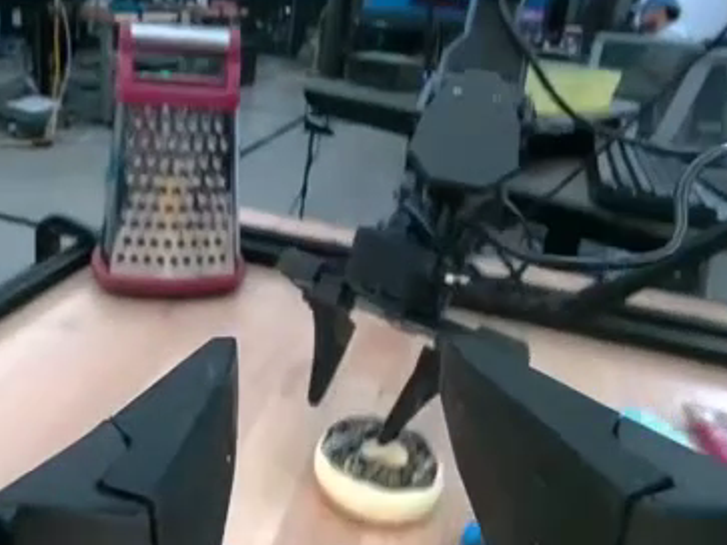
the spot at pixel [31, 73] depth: 435 centimetres
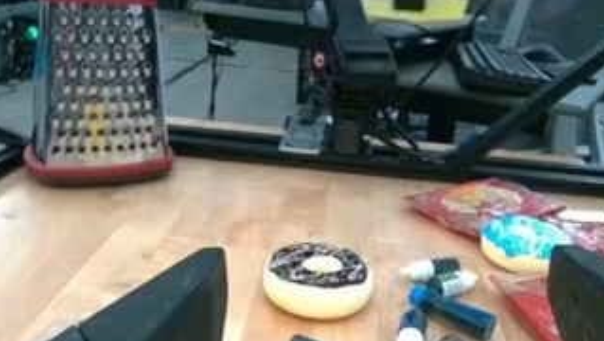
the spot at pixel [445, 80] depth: 103 centimetres
